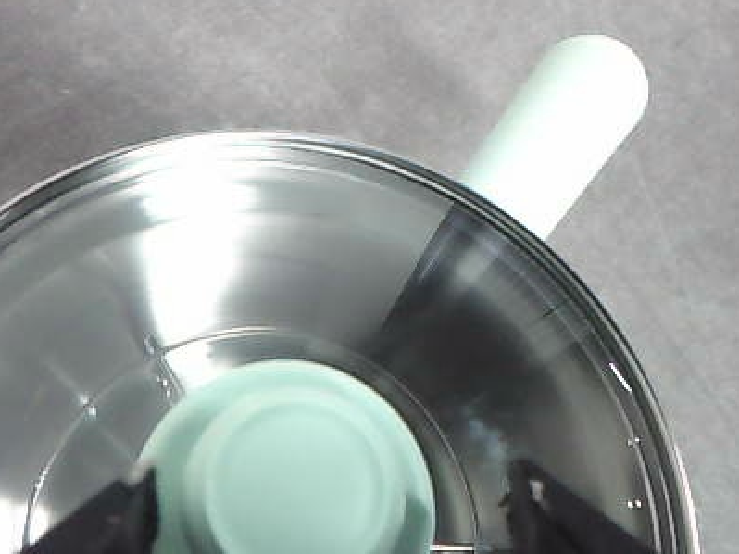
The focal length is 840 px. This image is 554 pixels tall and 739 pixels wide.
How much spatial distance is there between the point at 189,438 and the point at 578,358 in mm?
91

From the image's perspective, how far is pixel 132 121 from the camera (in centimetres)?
33.2

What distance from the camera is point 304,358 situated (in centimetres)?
19.6

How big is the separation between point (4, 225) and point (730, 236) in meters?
0.299

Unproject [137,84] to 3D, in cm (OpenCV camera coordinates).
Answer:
(-9.4, -7.8, 33.8)

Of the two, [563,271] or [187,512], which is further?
[563,271]

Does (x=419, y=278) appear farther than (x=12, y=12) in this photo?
No

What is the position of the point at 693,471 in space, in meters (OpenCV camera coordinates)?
(0.121, 0.073, 0.321)

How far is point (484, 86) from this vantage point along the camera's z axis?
365 millimetres

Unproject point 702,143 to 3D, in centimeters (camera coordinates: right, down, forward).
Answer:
(14.4, -5.8, 37.3)

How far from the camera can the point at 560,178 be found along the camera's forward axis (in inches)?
8.49

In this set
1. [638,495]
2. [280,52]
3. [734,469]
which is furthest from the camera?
[280,52]

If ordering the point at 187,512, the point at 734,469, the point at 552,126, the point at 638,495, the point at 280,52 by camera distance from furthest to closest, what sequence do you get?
the point at 280,52 → the point at 734,469 → the point at 552,126 → the point at 638,495 → the point at 187,512

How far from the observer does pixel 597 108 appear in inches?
8.77

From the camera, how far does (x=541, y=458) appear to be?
0.184 metres

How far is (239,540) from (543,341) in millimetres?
92

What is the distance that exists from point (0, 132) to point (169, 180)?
0.187 meters

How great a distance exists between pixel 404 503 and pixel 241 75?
26.1 cm

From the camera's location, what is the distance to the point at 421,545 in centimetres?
12.6

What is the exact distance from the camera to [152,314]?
0.585 ft

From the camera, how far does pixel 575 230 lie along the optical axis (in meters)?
0.348

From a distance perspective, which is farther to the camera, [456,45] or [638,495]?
[456,45]

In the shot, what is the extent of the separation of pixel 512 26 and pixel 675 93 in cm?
7.8
